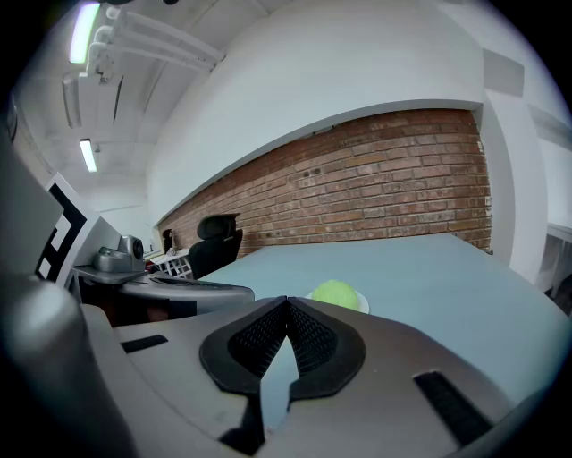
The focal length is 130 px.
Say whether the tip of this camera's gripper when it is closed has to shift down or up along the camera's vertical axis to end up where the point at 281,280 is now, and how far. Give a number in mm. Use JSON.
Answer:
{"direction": "down", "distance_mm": 128}

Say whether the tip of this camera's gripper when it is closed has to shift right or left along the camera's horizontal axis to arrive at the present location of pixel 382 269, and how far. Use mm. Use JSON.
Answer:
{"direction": "right", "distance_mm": 307}

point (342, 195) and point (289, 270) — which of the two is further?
point (342, 195)

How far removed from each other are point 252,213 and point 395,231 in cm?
96.7

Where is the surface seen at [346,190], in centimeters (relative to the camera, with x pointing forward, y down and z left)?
(69.2, -21.3, -32.0)

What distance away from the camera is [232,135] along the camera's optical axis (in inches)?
32.64

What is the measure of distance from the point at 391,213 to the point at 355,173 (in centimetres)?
28.6

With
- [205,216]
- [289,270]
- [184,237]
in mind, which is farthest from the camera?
[184,237]

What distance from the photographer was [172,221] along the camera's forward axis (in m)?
2.061

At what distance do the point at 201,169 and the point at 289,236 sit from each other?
1.033 metres

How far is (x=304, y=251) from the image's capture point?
723mm

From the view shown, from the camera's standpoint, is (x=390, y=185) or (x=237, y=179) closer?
(x=390, y=185)

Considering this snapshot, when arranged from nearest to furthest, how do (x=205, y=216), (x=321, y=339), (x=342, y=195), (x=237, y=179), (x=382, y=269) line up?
1. (x=321, y=339)
2. (x=382, y=269)
3. (x=342, y=195)
4. (x=237, y=179)
5. (x=205, y=216)

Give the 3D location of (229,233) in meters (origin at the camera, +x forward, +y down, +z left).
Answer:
(0.824, 0.032, 0.376)

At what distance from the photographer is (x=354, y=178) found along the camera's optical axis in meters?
0.658

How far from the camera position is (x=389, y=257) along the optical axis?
0.434 m

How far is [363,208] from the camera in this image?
667 mm

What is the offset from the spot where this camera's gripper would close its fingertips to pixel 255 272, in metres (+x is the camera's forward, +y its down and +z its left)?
(0.463, 0.138, 0.137)

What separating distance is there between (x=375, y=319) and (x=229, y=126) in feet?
4.041

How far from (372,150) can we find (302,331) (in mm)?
816

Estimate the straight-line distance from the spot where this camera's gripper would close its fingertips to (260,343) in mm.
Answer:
43

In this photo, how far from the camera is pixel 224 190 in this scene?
1.158m

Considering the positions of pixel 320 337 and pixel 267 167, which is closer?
pixel 320 337

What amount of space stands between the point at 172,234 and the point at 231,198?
203.8 cm

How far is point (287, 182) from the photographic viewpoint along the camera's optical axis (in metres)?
0.854

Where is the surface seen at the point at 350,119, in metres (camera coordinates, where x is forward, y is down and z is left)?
(0.549, -0.567, -0.325)

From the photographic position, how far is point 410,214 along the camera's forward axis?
1.798ft
